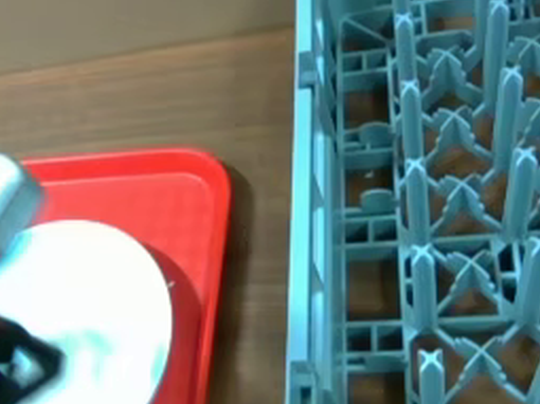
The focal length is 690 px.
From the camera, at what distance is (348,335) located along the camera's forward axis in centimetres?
39.0

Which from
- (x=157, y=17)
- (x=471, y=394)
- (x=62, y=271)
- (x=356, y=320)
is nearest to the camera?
(x=471, y=394)

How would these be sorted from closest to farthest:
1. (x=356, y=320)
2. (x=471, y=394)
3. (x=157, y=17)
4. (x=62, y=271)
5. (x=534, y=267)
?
(x=534, y=267)
(x=471, y=394)
(x=356, y=320)
(x=62, y=271)
(x=157, y=17)

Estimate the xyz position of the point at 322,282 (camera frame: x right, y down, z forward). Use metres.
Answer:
(0.027, 0.042, 0.355)

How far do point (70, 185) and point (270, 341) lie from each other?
0.687ft

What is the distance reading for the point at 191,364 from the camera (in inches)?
16.14

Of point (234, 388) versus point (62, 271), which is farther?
point (62, 271)

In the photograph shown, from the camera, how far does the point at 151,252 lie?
465mm

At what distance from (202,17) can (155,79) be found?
0.061 metres

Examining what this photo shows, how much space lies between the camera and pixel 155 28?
0.567 m

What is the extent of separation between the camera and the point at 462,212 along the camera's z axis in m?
0.419

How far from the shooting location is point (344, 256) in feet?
1.358

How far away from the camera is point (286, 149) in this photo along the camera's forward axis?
494 mm

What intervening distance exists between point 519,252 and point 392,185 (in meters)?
0.089

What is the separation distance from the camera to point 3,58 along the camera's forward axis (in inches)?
23.64

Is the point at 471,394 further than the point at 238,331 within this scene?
No

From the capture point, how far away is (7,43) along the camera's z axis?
586 millimetres

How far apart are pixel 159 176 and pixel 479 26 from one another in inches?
9.46

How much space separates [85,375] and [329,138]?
20.3 centimetres

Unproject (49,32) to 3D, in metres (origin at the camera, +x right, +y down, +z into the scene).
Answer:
(-0.184, -0.140, 0.573)

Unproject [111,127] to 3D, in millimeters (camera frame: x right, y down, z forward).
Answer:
(-127, -58, 547)

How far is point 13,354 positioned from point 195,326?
15.8cm
